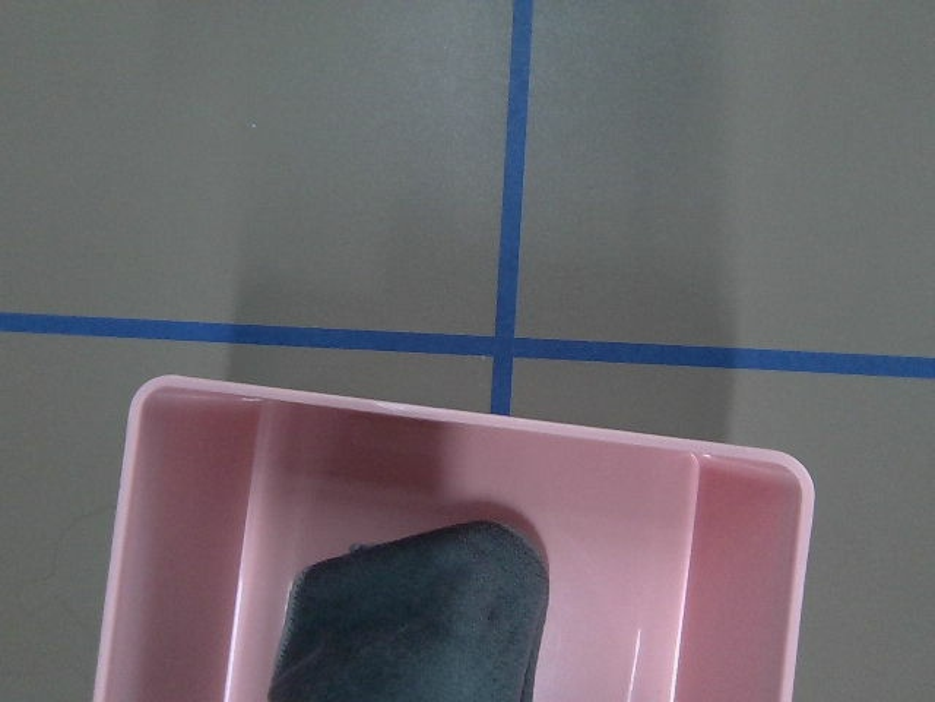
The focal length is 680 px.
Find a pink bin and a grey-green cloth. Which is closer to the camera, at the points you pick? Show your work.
Pink bin: at (674, 540), depth ~ 33.1 cm
Grey-green cloth: at (427, 617), depth ~ 29.7 cm
Comparison: 29.7 < 33.1
Answer: grey-green cloth
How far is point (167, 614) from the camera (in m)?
0.284
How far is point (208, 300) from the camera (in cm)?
35.6
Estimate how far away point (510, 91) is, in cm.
34.7
